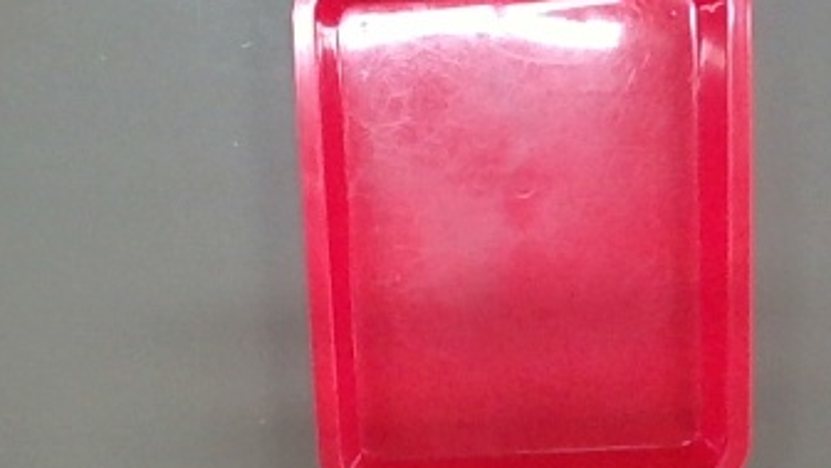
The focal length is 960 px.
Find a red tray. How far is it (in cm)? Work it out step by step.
Location: (525, 248)
Edge pixels: (306, 236), (753, 217)
Span in pixels = √((753 - 306)² + (236 - 217)²) = 447 px
Actual span ≈ 26.7 cm
Depth = focal length · actual span / span in pixels = 960 · 26.7 / 447 = 57.3 cm
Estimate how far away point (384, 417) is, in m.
0.613
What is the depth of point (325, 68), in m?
0.567
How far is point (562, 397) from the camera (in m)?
0.612
